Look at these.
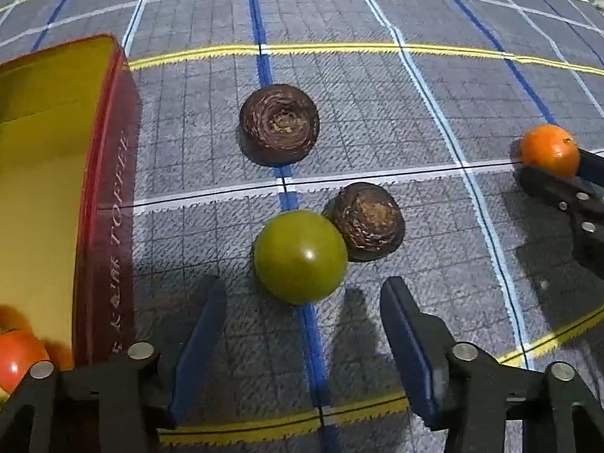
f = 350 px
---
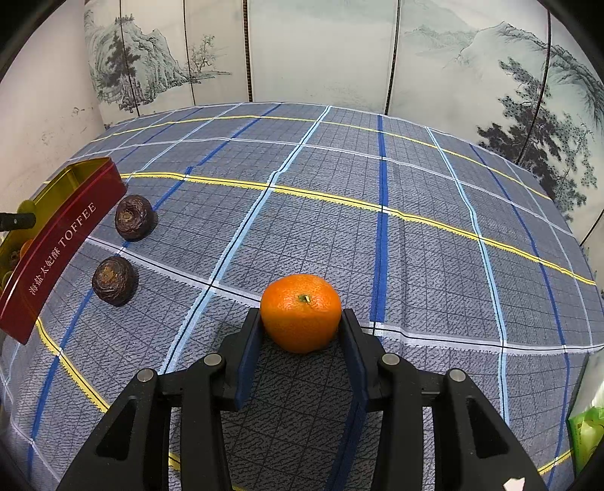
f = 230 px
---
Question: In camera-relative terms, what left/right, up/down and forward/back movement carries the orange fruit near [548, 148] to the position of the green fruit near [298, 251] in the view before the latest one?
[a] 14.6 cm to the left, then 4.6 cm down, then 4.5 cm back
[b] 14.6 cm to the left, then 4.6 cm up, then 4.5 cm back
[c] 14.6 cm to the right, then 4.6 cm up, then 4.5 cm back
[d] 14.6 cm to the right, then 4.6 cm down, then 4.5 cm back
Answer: [a]

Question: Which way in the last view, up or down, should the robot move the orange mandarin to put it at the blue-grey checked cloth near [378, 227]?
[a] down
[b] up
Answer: [b]

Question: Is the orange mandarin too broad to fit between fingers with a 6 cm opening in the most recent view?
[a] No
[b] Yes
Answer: [a]

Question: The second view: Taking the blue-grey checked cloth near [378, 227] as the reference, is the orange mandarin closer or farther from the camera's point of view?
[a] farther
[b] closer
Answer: [b]

